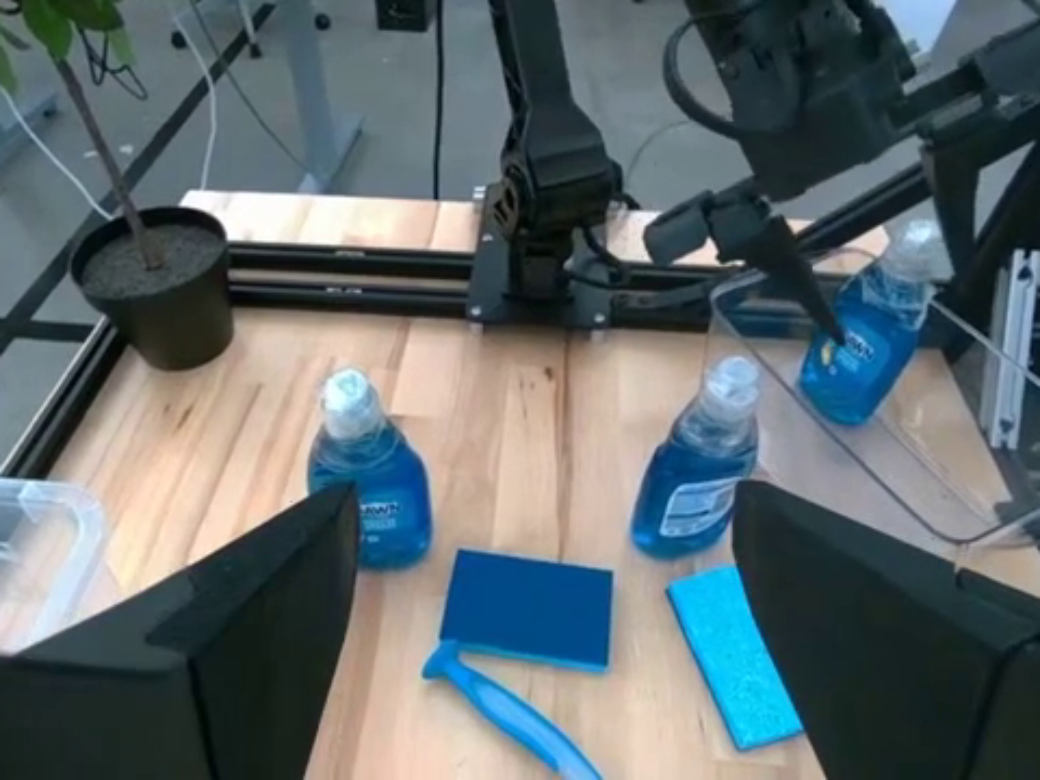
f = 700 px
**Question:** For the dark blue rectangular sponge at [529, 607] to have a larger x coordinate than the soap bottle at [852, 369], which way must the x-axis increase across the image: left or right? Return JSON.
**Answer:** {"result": "left"}

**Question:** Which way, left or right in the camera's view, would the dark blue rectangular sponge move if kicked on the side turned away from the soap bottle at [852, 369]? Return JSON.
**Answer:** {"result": "right"}

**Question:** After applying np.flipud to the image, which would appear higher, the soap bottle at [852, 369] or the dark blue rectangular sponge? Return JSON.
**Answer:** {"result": "the dark blue rectangular sponge"}

